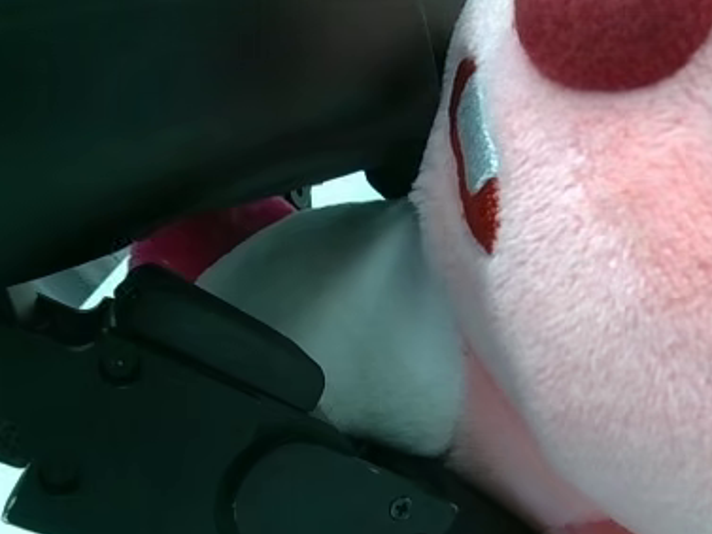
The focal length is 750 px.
Please identify which of pixel (403, 404) and pixel (40, 236) is nearest the camera. Answer in a sentence.
Answer:
Checking pixel (403, 404) against pixel (40, 236), the one with less depth is pixel (40, 236).
am i right that pixel (99, 33) is further from camera than pixel (410, 521)
Answer:
No.
What's the length of the vector from pixel (403, 404) to pixel (40, 236)? Answer in a sentence.
Answer:
As the crow flies, pixel (403, 404) to pixel (40, 236) is 47 millimetres.
Distance of pixel (63, 512) from the lens? Answer in a sentence.
Answer:
The estimated depth of pixel (63, 512) from the camera is 78 millimetres.
Find the distance between pixel (254, 189) and the camera. Answer in a sentence.
Answer:
Pixel (254, 189) is at a depth of 79 millimetres.
Depth reading at pixel (169, 146)? Answer in a sentence.
Answer:
The range from the camera to pixel (169, 146) is 70 millimetres.
